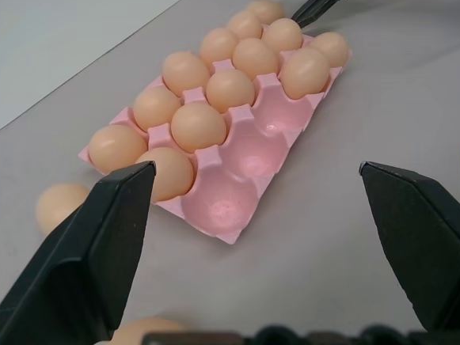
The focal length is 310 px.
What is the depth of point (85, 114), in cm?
29.3
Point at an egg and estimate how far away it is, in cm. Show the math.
Location: (198, 127)
Edges: (172, 133), (222, 118)
Apparent size = √((222 − 172)² + (133 − 118)²) = 52 px
Physical size ≈ 3.8 cm
Depth = focal length × physical size / apparent size = 310 × 3.8 / 52 = 22.7 cm
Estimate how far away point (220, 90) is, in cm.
24.1
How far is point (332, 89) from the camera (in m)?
0.297
